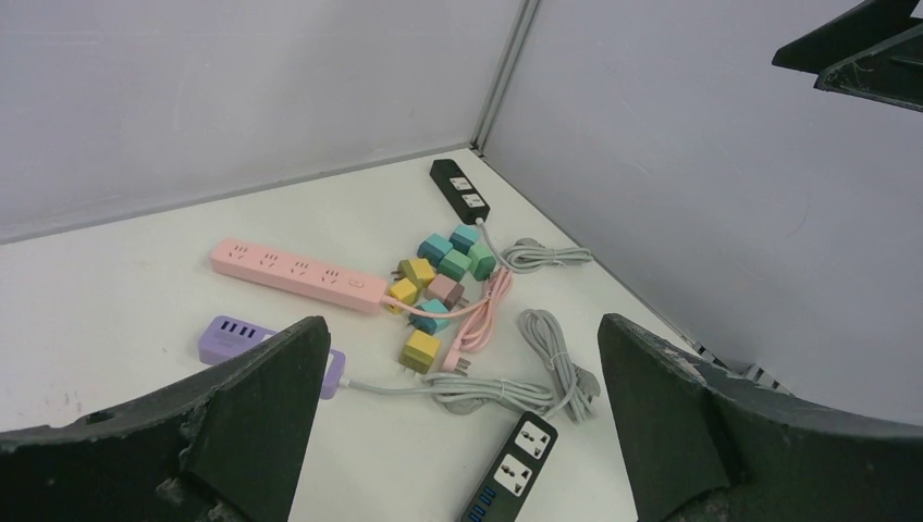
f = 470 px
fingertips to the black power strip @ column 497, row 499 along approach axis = 4.0 centimeters
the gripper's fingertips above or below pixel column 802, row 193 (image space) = below
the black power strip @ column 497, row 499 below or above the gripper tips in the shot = below
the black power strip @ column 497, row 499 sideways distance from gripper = 3.3 centimeters right
